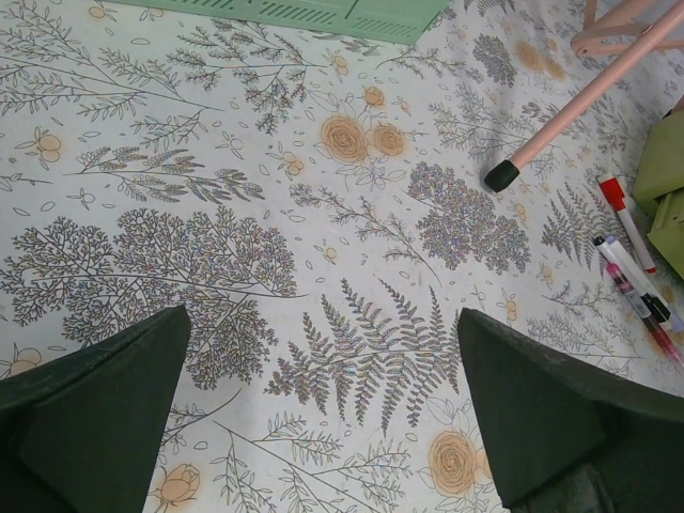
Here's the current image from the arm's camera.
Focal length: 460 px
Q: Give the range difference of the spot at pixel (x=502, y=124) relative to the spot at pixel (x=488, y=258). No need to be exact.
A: The extra depth of the spot at pixel (x=502, y=124) over the spot at pixel (x=488, y=258) is 66 mm.
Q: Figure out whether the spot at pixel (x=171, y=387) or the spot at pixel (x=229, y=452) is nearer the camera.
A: In the comparison between the spot at pixel (x=229, y=452) and the spot at pixel (x=171, y=387), the closer to the camera is the spot at pixel (x=171, y=387).
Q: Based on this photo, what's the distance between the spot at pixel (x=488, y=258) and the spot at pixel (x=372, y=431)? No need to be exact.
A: The distance separating the spot at pixel (x=488, y=258) and the spot at pixel (x=372, y=431) is roughly 175 mm.
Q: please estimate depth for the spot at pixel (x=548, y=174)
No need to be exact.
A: The camera sees the spot at pixel (x=548, y=174) at a depth of 456 mm.
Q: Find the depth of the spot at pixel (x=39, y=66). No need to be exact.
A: The image puts the spot at pixel (x=39, y=66) at a depth of 254 mm.
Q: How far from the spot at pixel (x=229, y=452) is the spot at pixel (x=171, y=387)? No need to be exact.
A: The spot at pixel (x=171, y=387) and the spot at pixel (x=229, y=452) sit about 127 mm from each other.
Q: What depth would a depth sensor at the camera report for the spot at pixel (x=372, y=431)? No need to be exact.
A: The distance between the lens and the spot at pixel (x=372, y=431) is 283 mm.
